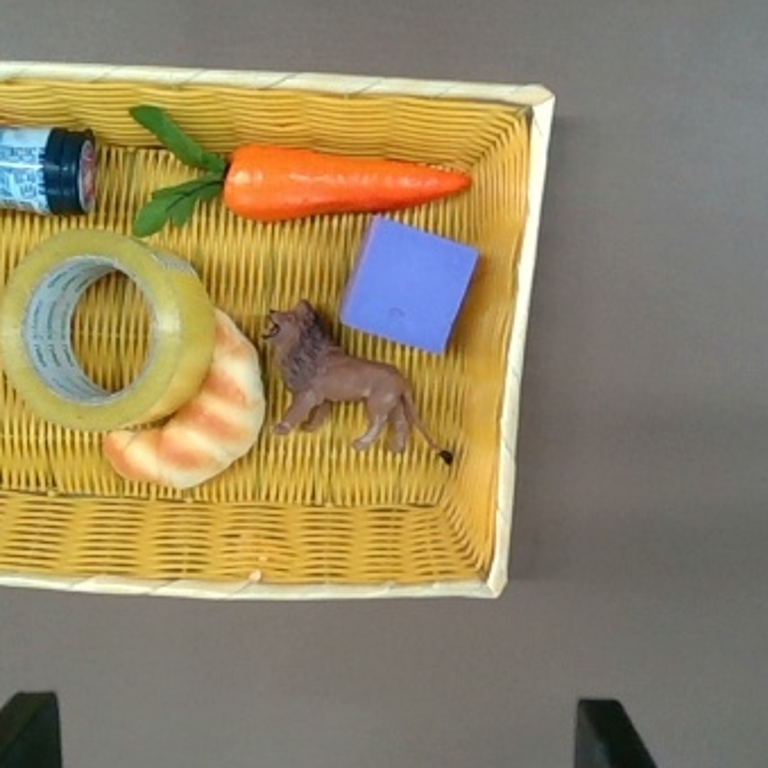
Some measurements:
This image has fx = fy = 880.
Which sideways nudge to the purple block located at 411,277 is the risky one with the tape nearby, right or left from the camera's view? left
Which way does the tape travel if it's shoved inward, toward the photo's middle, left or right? right
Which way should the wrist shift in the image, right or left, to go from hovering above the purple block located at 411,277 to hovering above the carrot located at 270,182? left
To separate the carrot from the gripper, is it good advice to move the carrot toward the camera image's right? no
